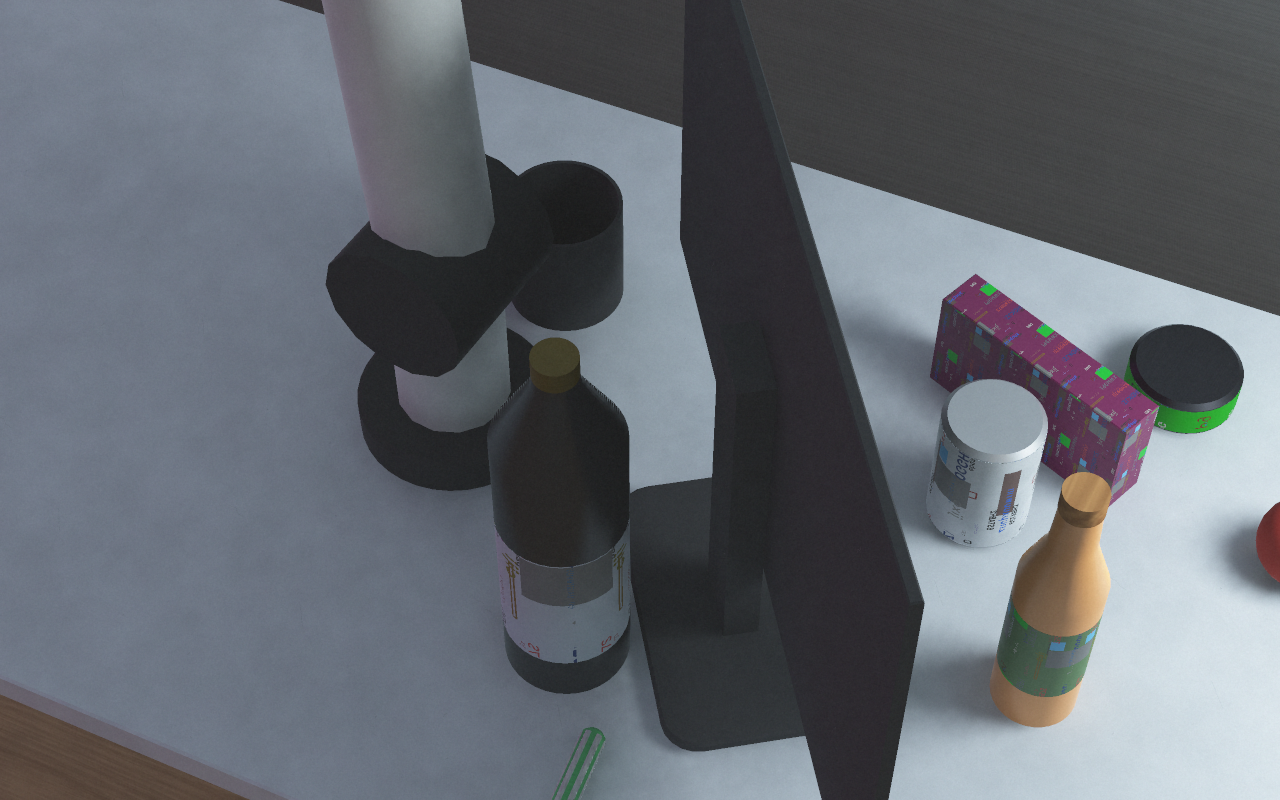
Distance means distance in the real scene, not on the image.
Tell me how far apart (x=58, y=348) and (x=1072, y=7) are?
878 millimetres

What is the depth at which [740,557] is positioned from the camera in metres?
1.466

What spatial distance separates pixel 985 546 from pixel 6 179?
855 mm

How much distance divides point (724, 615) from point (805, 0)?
69.5 cm

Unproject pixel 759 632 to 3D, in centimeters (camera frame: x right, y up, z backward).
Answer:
(8.3, -16.2, -154.2)

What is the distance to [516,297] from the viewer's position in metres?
1.726

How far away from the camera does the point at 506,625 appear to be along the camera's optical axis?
4.926ft

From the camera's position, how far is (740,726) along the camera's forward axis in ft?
4.905

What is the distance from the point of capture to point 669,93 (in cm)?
214.9

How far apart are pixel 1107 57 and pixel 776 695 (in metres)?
0.693

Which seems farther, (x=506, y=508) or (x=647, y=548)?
(x=647, y=548)

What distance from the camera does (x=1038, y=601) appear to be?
1.400m

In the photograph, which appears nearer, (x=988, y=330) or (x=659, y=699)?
(x=659, y=699)

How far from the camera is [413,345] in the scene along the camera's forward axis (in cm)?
151.4

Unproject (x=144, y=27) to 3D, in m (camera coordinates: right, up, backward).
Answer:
(-0.434, 0.326, -1.941)

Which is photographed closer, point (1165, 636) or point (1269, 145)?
point (1165, 636)

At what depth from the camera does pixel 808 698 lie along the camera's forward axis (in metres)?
1.381

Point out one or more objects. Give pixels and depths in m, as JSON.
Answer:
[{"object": "box", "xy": [1052, 372], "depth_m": 1.580}]
